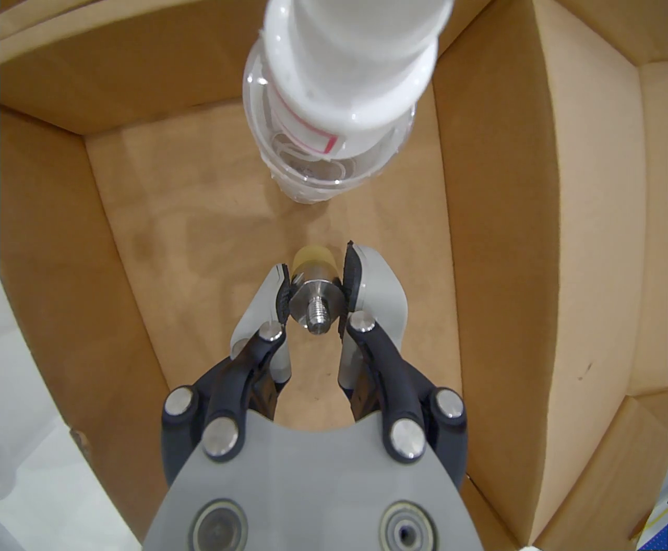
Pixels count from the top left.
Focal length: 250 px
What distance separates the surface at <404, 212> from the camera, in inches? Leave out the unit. 6.3
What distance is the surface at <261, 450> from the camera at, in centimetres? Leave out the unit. 5.5
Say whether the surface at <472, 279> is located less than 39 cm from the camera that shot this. Yep.
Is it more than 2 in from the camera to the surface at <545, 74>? Yep.
